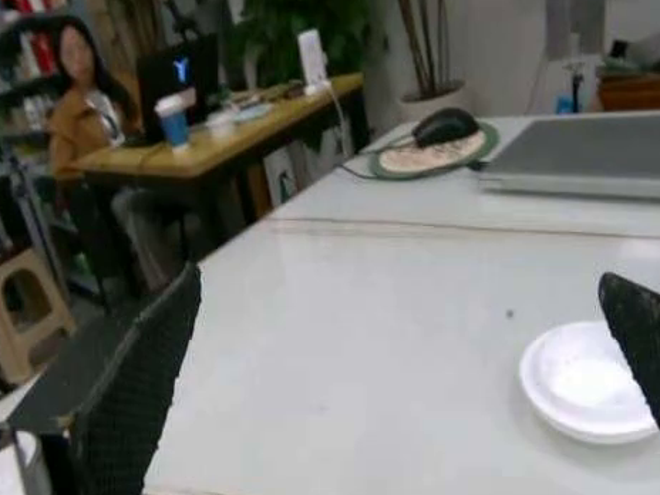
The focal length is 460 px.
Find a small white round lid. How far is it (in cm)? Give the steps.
Pixel: (588, 383)
Endpoints: (550, 329), (608, 445)
Apparent size = sqrt((608 - 550)^2 + (445 - 329)^2) = 130 px
Actual size: about 8.4 cm
Distance = focal length * actual size / apparent size = 460 * 8.4 / 130 = 29.7 cm
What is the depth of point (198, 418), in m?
0.401
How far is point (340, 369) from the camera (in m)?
0.403
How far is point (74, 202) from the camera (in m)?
2.059
